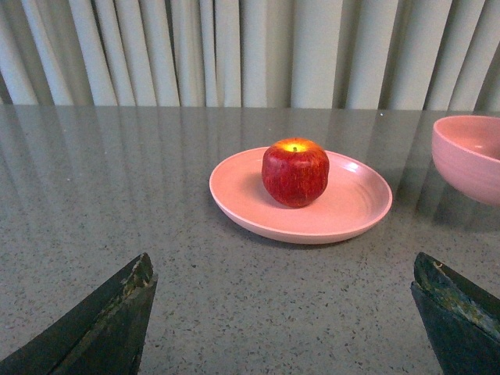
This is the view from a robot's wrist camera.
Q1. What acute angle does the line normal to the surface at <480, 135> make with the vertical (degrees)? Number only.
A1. 72

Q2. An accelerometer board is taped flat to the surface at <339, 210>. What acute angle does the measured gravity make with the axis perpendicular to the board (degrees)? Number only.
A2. 2

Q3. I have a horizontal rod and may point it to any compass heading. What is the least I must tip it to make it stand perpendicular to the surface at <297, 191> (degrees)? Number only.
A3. 9

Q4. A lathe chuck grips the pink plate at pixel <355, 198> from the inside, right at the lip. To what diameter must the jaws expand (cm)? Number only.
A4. 18.5

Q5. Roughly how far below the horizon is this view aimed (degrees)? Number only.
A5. 28

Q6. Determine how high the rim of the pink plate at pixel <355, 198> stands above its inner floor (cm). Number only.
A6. 2.4

